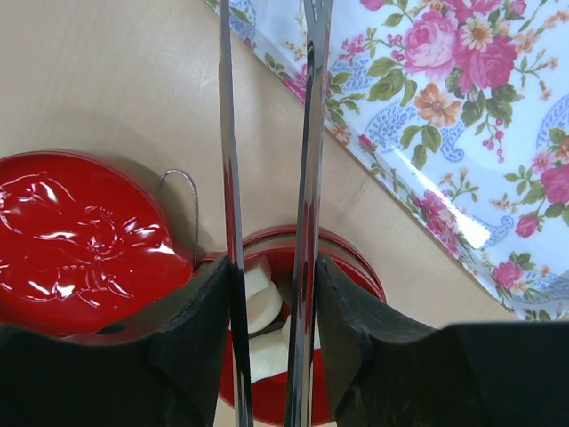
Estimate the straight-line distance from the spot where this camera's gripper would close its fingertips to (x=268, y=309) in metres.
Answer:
0.06

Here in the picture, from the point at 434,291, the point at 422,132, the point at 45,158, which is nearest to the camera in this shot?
the point at 45,158

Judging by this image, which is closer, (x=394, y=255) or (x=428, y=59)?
(x=428, y=59)

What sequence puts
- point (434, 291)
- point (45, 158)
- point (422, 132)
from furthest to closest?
point (434, 291) → point (422, 132) → point (45, 158)

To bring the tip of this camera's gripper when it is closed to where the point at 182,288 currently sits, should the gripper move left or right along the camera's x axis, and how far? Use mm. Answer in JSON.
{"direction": "left", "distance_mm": 25}

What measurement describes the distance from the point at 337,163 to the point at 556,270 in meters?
0.14

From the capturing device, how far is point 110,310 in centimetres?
20.5

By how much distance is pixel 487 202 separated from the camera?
19.9 cm

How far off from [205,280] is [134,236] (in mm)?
102

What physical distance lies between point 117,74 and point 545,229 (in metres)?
0.26

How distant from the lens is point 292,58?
187mm

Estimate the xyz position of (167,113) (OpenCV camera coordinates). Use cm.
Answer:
(-6.8, -5.9, 19.9)

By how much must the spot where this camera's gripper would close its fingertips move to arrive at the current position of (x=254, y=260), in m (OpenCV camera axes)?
(-0.012, 0.005, 0.042)

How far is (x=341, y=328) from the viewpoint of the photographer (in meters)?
0.07

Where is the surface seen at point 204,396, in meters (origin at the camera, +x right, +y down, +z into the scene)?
(-0.021, 0.046, 0.089)

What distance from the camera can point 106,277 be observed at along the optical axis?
20.0cm

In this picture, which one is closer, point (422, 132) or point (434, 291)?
point (422, 132)

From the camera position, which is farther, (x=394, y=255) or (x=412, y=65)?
(x=394, y=255)

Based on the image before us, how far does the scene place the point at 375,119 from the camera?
0.19 metres

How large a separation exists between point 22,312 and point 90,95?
130 mm

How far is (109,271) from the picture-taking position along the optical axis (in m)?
0.20

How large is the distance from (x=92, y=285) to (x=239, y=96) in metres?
0.14

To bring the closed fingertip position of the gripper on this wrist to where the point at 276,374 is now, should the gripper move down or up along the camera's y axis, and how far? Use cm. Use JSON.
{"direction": "down", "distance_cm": 7.0}

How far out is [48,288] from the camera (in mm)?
199

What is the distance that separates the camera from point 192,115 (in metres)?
0.20

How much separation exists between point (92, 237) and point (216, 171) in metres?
0.08

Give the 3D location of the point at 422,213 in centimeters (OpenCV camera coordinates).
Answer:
(7.5, -0.1, 19.2)
